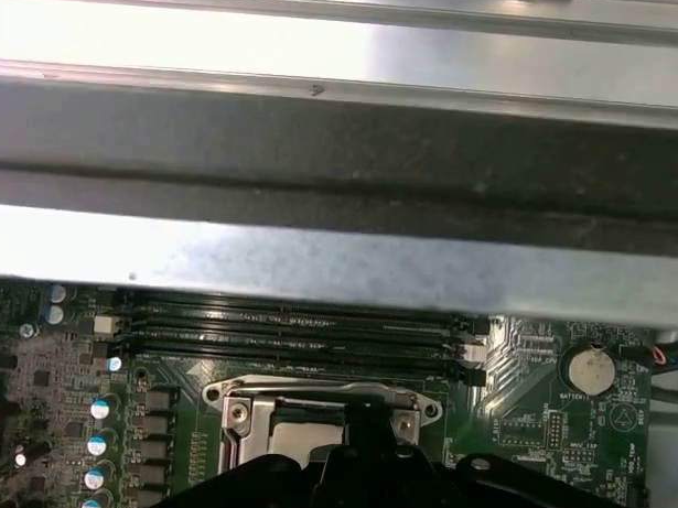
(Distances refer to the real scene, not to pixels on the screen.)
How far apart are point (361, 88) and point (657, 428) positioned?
21.6 cm

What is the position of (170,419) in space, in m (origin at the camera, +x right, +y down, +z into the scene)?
(-0.071, 0.070, 0.184)

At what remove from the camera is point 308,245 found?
0.133 feet

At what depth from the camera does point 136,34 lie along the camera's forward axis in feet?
0.711

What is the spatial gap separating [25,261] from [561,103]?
0.239 metres

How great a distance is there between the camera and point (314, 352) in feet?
0.613

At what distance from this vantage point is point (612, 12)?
0.217 m

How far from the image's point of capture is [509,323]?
7.41 inches

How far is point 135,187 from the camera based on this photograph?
41 mm

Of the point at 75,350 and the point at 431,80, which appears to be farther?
the point at 431,80

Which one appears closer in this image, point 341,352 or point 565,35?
point 341,352

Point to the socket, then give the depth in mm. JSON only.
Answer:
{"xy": [322, 418], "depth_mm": 182}

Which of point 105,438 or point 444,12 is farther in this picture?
point 444,12

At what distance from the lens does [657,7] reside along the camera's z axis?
0.714 feet

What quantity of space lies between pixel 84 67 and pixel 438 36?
17.7cm

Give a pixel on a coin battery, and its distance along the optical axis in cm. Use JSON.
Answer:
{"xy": [589, 369], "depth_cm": 18.2}

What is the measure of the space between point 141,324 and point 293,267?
0.543 ft

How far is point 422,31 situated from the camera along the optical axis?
0.218 m

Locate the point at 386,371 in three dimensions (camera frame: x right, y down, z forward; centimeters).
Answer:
(2.0, 5.0, 18.6)
